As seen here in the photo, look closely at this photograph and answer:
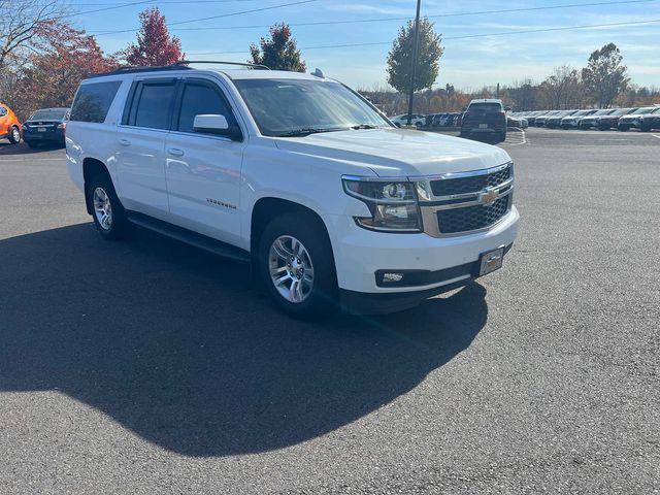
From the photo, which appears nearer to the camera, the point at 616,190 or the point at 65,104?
the point at 616,190

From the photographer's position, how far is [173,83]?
6348mm

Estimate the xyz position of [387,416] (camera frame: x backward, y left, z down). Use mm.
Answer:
(-3631, -338, 996)

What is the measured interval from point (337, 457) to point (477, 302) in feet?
8.72

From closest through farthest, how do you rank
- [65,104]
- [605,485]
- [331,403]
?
[605,485] < [331,403] < [65,104]

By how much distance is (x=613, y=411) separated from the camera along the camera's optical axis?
3.63 meters

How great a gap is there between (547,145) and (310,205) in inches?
947

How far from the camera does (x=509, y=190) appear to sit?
17.4ft

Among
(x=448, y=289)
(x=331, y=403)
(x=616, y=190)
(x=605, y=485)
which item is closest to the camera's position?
(x=605, y=485)

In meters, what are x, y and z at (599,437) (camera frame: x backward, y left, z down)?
(-3.36, -1.47, 1.04)

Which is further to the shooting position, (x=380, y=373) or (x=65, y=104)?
(x=65, y=104)

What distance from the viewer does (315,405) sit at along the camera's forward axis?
12.3ft

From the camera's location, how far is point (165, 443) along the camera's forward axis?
3.35 metres

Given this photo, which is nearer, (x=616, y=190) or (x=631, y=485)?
(x=631, y=485)

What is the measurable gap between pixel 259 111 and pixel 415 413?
3111 millimetres

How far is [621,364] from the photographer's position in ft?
13.9

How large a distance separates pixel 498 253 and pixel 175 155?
10.6 feet

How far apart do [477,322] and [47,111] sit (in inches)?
893

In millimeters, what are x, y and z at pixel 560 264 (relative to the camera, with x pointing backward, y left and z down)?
(-6691, -2509, 185)

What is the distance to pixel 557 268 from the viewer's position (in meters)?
6.54

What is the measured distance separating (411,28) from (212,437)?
45220mm

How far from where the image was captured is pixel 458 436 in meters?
3.39

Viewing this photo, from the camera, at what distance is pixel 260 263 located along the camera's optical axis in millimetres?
5297
